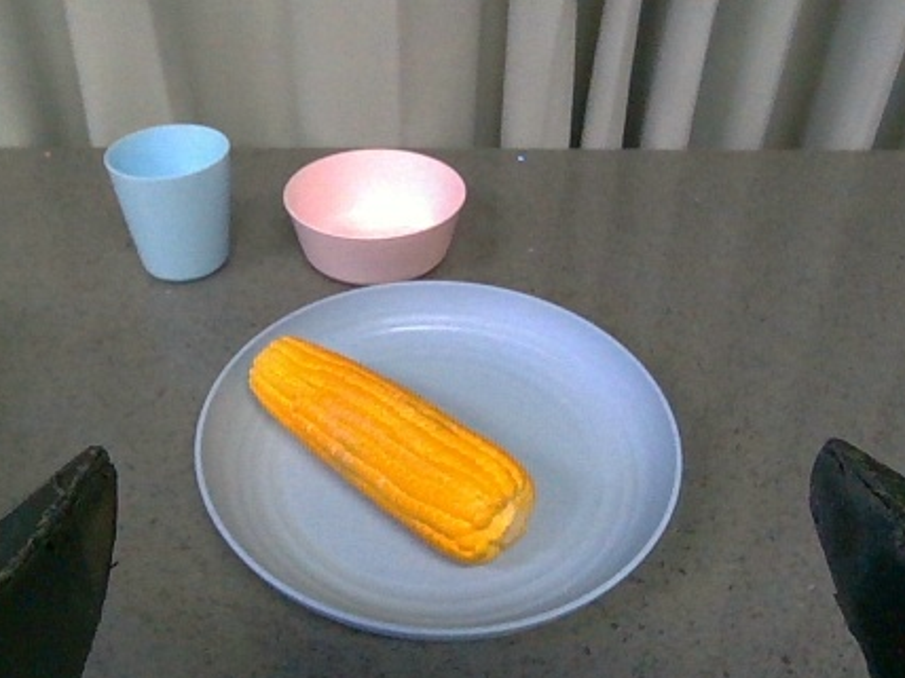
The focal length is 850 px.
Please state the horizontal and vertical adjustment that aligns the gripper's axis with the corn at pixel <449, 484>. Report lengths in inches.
0.6 inches right, 7.1 inches down.
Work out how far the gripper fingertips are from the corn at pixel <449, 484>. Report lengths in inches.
10.1 inches.
